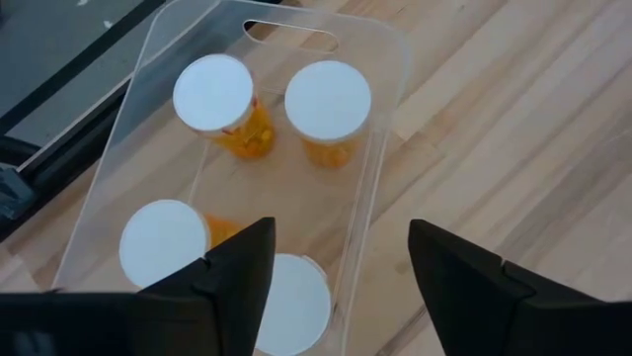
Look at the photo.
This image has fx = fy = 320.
To slide the pale amber medicine bottle near (218, 107) until it touches the white cap near (328, 93), which way, left or right, must the pale amber medicine bottle near (218, 107) be pushed as seen in the image?
Answer: right
If we want the white cap near (328, 93) and the pale amber medicine bottle near (218, 107) less likely to touch, which way should the pale amber medicine bottle near (218, 107) be nudged sideways in the picture, left or right?
Answer: left
